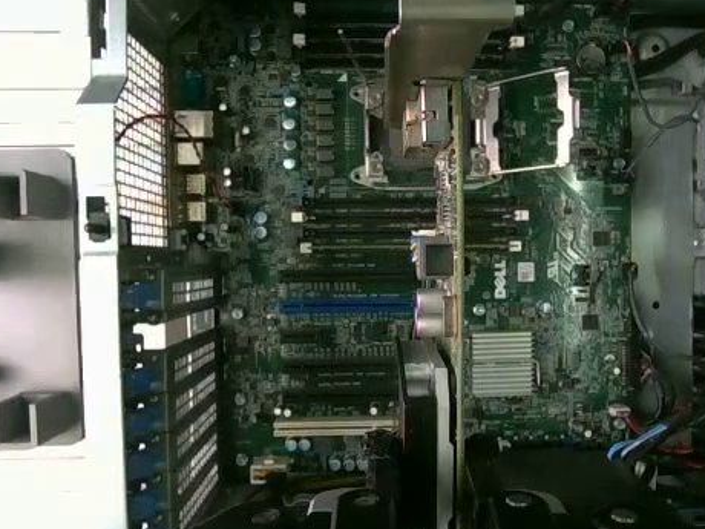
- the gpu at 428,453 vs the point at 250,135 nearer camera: gpu at 428,453
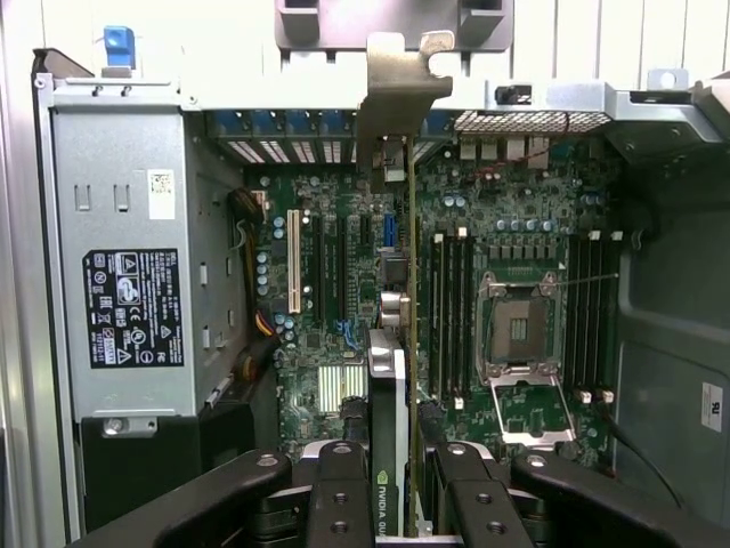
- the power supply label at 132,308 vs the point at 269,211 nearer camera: power supply label at 132,308
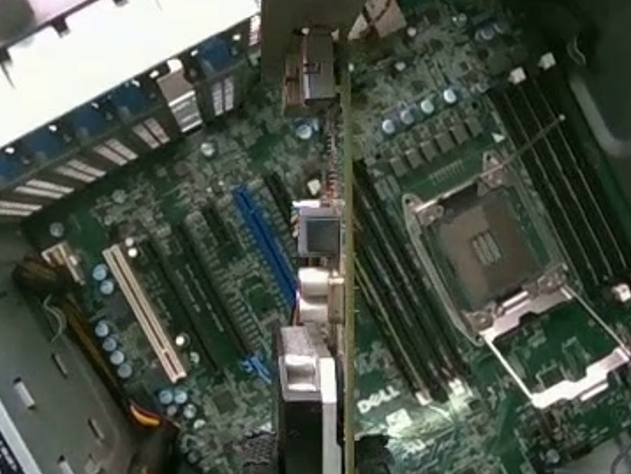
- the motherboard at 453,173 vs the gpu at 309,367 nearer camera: gpu
